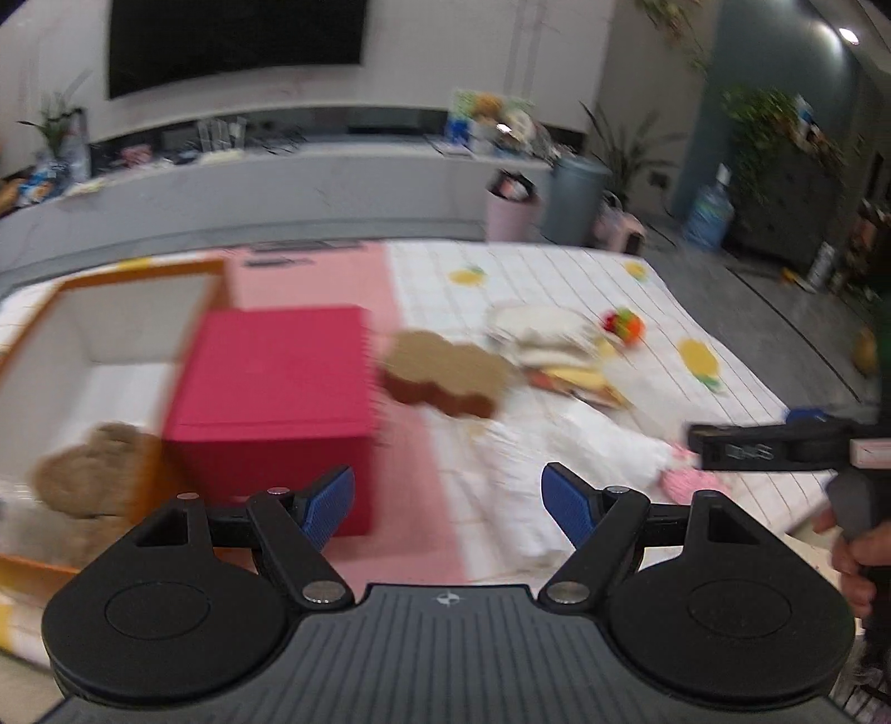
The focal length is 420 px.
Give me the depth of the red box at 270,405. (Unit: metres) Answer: roughly 0.203 metres
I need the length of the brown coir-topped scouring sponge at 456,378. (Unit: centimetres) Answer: roughly 11.0 centimetres
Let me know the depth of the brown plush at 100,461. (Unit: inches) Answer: roughly 8.1 inches
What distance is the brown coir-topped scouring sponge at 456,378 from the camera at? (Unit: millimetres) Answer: roughly 367 millimetres
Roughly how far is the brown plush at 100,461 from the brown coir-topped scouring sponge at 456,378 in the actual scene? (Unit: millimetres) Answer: roughly 299 millimetres
